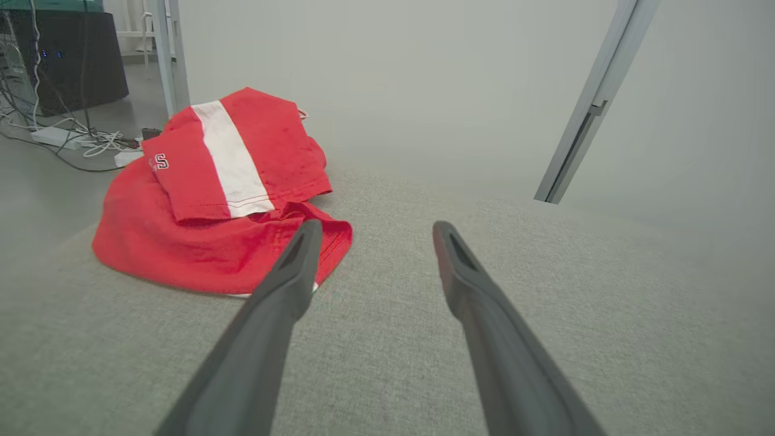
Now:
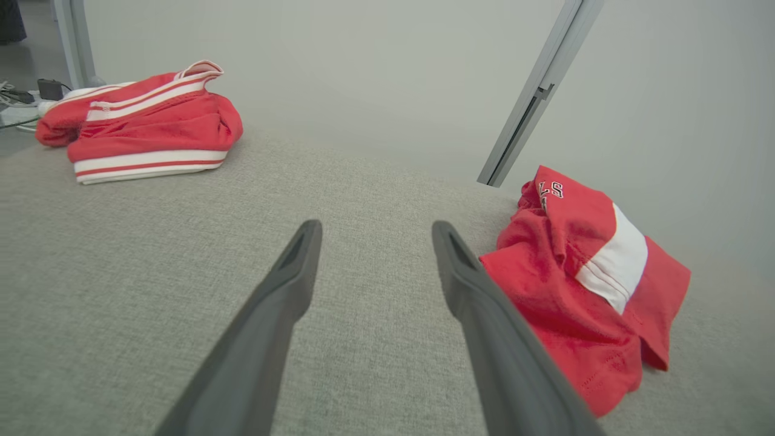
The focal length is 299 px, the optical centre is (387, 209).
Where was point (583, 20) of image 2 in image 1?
[633, 37]
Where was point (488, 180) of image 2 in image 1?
[546, 197]
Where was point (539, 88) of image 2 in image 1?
[592, 105]
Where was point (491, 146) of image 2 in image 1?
[546, 164]
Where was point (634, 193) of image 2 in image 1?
[709, 205]
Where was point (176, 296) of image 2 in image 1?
hidden
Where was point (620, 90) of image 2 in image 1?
[680, 100]
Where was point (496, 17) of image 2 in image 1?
[543, 44]
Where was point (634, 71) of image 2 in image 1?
[693, 81]
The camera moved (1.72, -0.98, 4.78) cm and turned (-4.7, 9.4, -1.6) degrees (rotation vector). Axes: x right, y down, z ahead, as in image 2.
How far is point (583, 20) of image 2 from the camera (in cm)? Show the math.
In image 1: (633, 37)
Lens distortion: too large to triangulate
Depth ≈ 55.8 cm
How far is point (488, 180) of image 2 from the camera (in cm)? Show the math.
In image 1: (546, 197)
Lens distortion: small
Without the rotation = (546, 197) rotated by (4.7, -9.4, 1.6) degrees = (489, 177)
Shift in y = 177 - 180 = -3 px, too small to triangulate
Depth ≈ 76.2 cm
